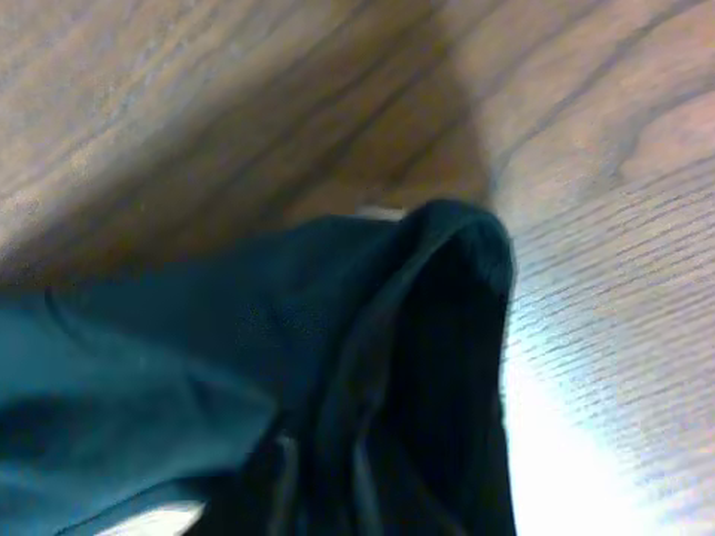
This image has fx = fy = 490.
The black cloth at pixel column 262, row 380 - right of the hand or not? -> no
how much further does the gripper need to advance to be level with the black cloth at pixel column 262, row 380 -> 3.0 inches
